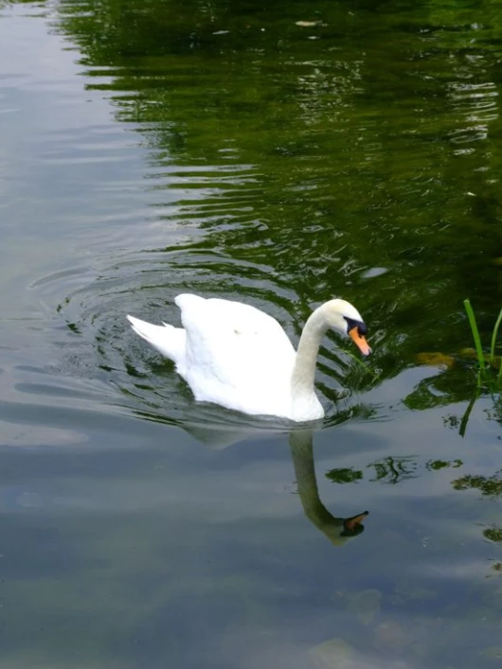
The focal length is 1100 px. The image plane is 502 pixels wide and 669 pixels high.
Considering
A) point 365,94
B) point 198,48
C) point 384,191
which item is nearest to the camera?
point 384,191

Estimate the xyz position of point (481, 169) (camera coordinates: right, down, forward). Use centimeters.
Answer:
(225, -161, 1074)

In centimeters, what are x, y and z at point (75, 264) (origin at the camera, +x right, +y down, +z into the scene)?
(-149, -59, 935)

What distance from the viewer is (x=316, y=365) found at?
7.67 meters

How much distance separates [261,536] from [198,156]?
6.71 metres

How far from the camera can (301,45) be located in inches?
624

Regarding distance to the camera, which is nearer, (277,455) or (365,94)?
(277,455)

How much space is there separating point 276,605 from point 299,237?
4.80m

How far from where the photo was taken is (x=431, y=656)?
4829 millimetres

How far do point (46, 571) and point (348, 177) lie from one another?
626 cm

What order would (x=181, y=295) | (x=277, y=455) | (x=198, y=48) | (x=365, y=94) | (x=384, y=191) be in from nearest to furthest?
(x=277, y=455) → (x=181, y=295) → (x=384, y=191) → (x=365, y=94) → (x=198, y=48)

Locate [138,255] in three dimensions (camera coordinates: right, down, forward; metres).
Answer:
(-0.96, -0.67, 9.41)

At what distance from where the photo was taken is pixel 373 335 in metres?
7.73

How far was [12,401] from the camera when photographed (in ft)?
23.4

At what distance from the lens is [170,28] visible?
17098 millimetres

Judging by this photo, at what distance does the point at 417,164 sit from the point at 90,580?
22.2ft

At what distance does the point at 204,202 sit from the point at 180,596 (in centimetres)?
576

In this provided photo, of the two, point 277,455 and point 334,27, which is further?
point 334,27

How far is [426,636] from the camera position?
4.92m

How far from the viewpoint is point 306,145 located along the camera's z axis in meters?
11.7

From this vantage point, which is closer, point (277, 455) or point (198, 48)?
point (277, 455)

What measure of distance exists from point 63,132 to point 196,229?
3665mm

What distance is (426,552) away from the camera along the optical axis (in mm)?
5474
